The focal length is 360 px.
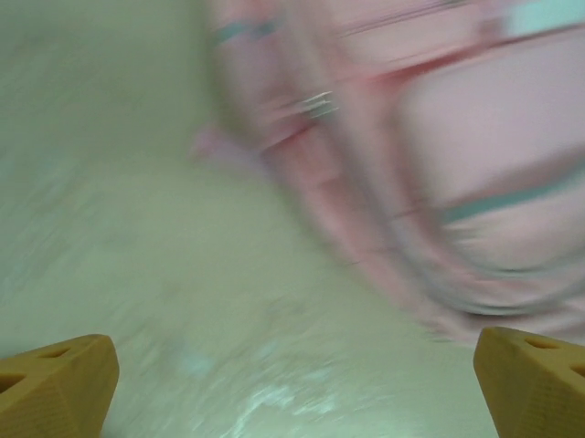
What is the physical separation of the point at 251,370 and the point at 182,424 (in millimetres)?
59

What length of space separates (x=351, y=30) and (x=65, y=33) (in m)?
0.216

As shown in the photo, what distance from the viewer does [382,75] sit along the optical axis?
9.05 inches

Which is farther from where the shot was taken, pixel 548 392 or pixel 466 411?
pixel 466 411

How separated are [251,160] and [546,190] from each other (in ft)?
0.684

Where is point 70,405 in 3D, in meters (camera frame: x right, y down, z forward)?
(-0.048, 0.041, 0.077)

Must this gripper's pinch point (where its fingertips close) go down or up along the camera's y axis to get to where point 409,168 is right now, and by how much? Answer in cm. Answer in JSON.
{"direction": "up", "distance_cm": 6.5}

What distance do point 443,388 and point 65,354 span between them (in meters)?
0.295

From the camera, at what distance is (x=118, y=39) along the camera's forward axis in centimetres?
27.7

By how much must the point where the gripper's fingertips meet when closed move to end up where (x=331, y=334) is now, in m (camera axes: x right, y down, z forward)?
(0.032, 0.057, 0.183)

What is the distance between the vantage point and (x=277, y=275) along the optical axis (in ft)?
0.902

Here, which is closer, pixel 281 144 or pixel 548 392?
pixel 548 392

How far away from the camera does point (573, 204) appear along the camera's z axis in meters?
0.238

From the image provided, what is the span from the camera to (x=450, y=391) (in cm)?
28.9

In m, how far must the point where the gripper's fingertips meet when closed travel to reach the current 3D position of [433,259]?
0.153

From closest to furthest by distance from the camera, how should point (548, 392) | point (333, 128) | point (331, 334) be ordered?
point (548, 392), point (333, 128), point (331, 334)

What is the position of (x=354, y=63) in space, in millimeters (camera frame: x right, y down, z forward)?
(42, -99, 229)

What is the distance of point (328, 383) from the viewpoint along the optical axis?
10.64 inches

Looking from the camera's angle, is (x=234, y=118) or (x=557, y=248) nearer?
(x=557, y=248)

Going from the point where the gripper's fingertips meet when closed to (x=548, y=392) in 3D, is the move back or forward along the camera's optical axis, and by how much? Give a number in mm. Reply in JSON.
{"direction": "back", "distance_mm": 25}

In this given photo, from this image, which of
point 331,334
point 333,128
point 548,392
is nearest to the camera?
point 548,392

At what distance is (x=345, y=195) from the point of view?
252mm

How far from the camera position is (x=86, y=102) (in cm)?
26.5

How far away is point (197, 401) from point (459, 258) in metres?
0.201

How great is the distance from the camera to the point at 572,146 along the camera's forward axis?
0.244 meters

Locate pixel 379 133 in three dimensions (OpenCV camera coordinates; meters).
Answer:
(0.057, -0.052, 0.224)

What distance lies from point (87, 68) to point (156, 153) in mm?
84
